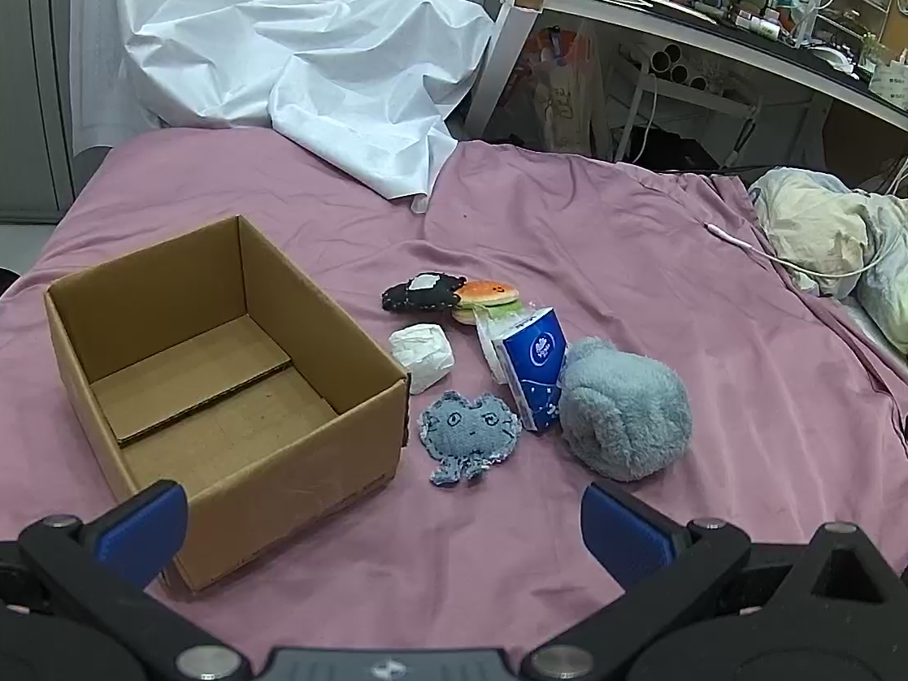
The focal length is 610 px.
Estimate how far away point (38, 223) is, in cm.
135.7
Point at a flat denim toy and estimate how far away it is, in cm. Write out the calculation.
Location: (467, 438)
Edge pixels: (422, 446), (518, 421)
Span in the image = √((518 − 422)² + (446 − 421)²) = 99 px
True span ≈ 6.5 cm
Depth = focal length × true span ÷ span in the image = 610 × 6.5 ÷ 99 = 40.1 cm
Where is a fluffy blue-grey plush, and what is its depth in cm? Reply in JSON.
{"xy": [626, 420], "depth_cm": 33.8}
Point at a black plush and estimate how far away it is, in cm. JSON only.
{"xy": [422, 292], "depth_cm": 47.3}
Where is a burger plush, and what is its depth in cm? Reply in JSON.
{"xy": [484, 296], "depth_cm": 46.7}
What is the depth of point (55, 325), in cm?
33.2
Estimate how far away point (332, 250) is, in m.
0.56
